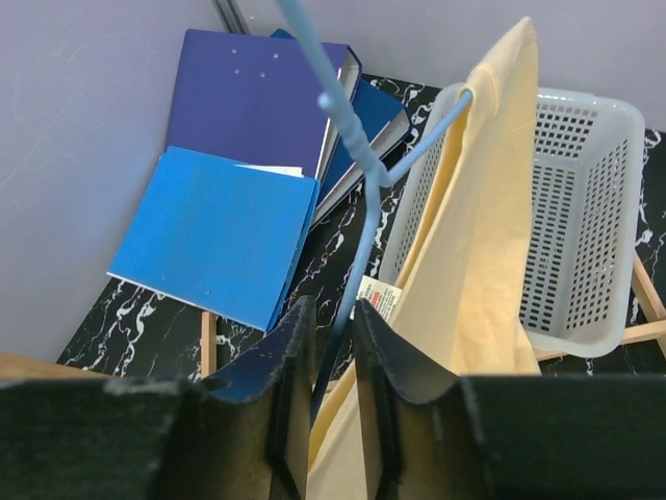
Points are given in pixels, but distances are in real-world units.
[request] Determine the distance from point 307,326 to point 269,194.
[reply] 54.1cm
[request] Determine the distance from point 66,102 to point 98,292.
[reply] 30.6cm
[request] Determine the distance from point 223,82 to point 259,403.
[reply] 71.2cm
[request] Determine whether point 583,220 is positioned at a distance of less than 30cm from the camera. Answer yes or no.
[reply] no
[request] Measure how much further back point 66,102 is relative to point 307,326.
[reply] 44.1cm
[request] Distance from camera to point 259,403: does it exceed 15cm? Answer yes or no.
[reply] no
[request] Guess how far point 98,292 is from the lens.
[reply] 69.0cm
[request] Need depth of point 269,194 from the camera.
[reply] 64.1cm
